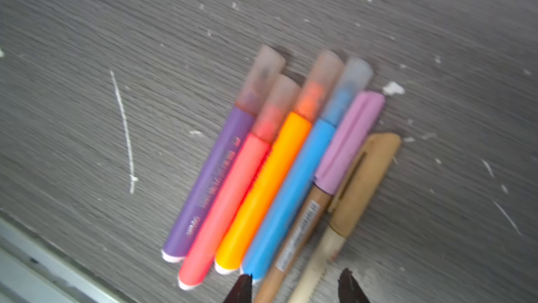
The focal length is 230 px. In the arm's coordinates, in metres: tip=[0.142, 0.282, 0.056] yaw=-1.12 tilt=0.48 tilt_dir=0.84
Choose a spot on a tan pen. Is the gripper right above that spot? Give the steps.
Tan pen: pixel (312, 270)
Spot straight below the gripper: (311, 240)
Offset right in the image ≈ 0.002 m
Offset up in the image ≈ -0.012 m
Image right, in the arm's axes = (cos(yaw), sin(yaw)) = (cos(-1.12), sin(-1.12)) = (0.436, -0.900)
Image up, in the arm's axes = (-sin(yaw), cos(yaw)) = (0.900, 0.436)
Move = offset right · image right + offset up · image up = 0.002 · (0.436, -0.900) + (-0.012) · (0.900, 0.436) = (-0.010, -0.007) m
Target = tip + move = (0.142, 0.282) + (-0.010, -0.007) = (0.132, 0.275) m
Length of the move = √((-0.010)² + (-0.007)²) = 0.012 m
Lined up (within 0.02 m)? 0.012 < 0.02, so yes
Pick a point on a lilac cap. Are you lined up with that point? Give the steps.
Lilac cap: pixel (350, 141)
Spot straight below the gripper: (311, 240)
Offset right in the image ≈ 0.023 m
Offset up in the image ≈ 0.056 m
Image right, in the arm's axes = (cos(yaw), sin(yaw)) = (cos(-1.12), sin(-1.12)) = (0.436, -0.900)
Image up, in the arm's axes = (-sin(yaw), cos(yaw)) = (0.900, 0.436)
Move = offset right · image right + offset up · image up = 0.023 · (0.436, -0.900) + 0.056 · (0.900, 0.436) = (0.060, 0.004) m
Target = tip + move = (0.142, 0.282) + (0.060, 0.004) = (0.202, 0.286) m
Length of the move = √(0.060² + 0.004²) = 0.060 m
Lined up (within 0.02 m)? 0.060 ≥ 0.02, so no
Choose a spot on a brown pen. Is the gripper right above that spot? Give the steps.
Brown pen: pixel (295, 231)
Spot straight below the gripper: (311, 240)
Offset right in the image ≈ -0.008 m
Offset up in the image ≈ 0.009 m
Image right, in the arm's axes = (cos(yaw), sin(yaw)) = (cos(-1.12), sin(-1.12)) = (0.436, -0.900)
Image up, in the arm's axes = (-sin(yaw), cos(yaw)) = (0.900, 0.436)
Move = offset right · image right + offset up · image up = -0.008 · (0.436, -0.900) + 0.009 · (0.900, 0.436) = (0.005, 0.011) m
Target = tip + move = (0.142, 0.282) + (0.005, 0.011) = (0.147, 0.293) m
Length of the move = √(0.005² + 0.011²) = 0.012 m
Lined up (within 0.02 m)? 0.012 < 0.02, so yes
